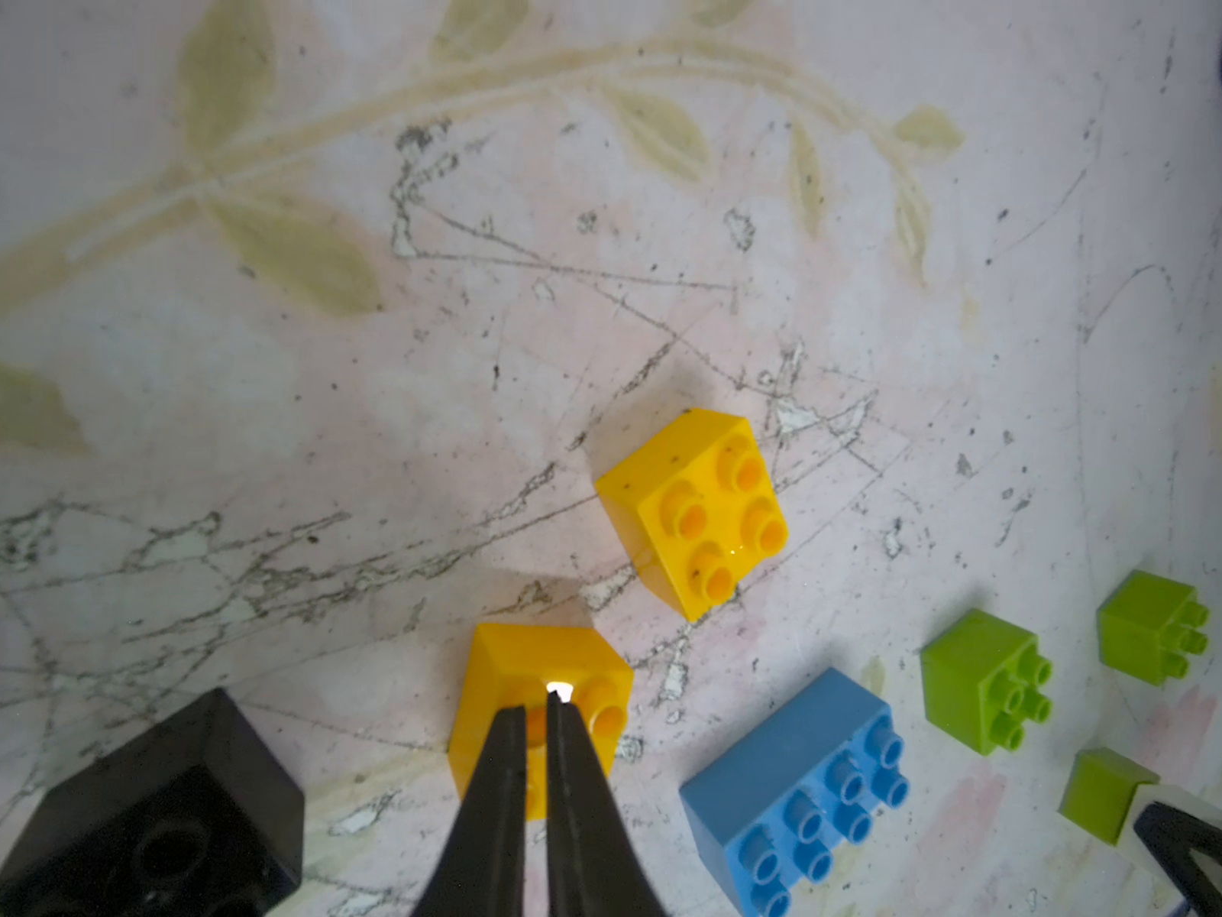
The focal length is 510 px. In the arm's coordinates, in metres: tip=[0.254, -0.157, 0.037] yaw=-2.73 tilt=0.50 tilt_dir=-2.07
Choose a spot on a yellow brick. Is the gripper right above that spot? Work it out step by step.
Yellow brick: pixel (529, 659)
Where the gripper would land: (532, 727)
Gap right in the picture ≈ 0.003 m
Gap up in the picture ≈ 0.009 m
Picture right, in the arm's axes = (cos(yaw), sin(yaw)) = (cos(-2.73), sin(-2.73)) = (-0.916, -0.400)
Picture up, in the arm's axes = (-sin(yaw), cos(yaw)) = (0.400, -0.916)
Move = gap right × picture right + gap up × picture up = 0.003 × (-0.916, -0.400) + 0.009 × (0.400, -0.916) = (0.001, -0.009) m
New position = tip + move = (0.254, -0.157) + (0.001, -0.009) = (0.255, -0.166) m
Distance to move = √(0.001² + (-0.009)²) = 0.009 m
Lined up (within 0.02 m)? 0.009 < 0.02, so yes
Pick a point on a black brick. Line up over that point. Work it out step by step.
Black brick: pixel (156, 810)
Where the gripper would land: (532, 727)
Gap right in the picture ≈ -0.060 m
Gap up in the picture ≈ 0.002 m
Picture right, in the arm's axes = (cos(yaw), sin(yaw)) = (cos(-2.73), sin(-2.73)) = (-0.916, -0.400)
Picture up, in the arm's axes = (-sin(yaw), cos(yaw)) = (0.400, -0.916)
Move = gap right × picture right + gap up × picture up = -0.060 × (-0.916, -0.400) + 0.002 × (0.400, -0.916) = (0.056, 0.022) m
New position = tip + move = (0.254, -0.157) + (0.056, 0.022) = (0.310, -0.135) m
Distance to move = √(0.056² + 0.022²) = 0.060 m
Lined up already (within 0.02 m)? 0.060 ≥ 0.02, so no
